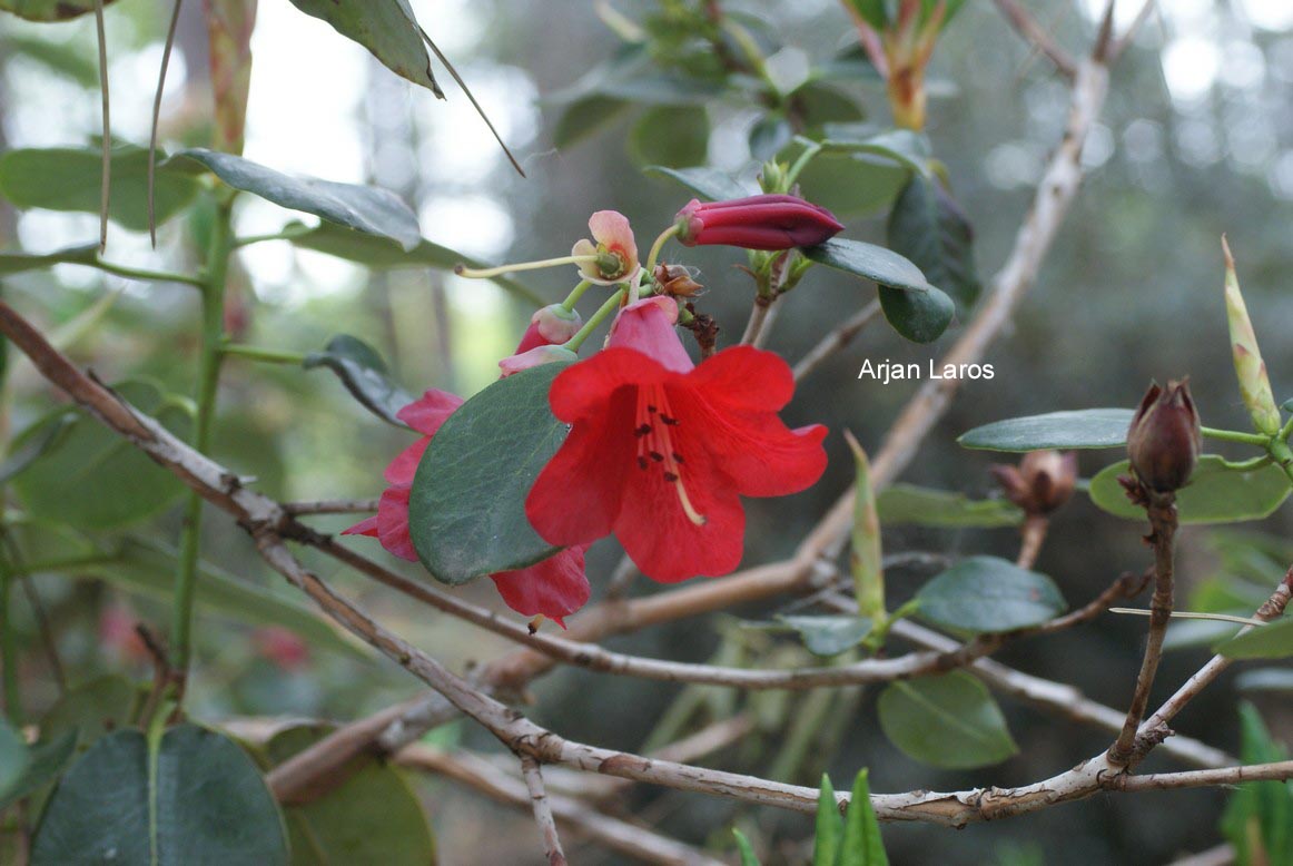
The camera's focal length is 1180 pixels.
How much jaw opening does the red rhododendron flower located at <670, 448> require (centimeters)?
4.4
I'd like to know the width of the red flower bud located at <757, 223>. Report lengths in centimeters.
0.8
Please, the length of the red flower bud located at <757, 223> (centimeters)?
2.6
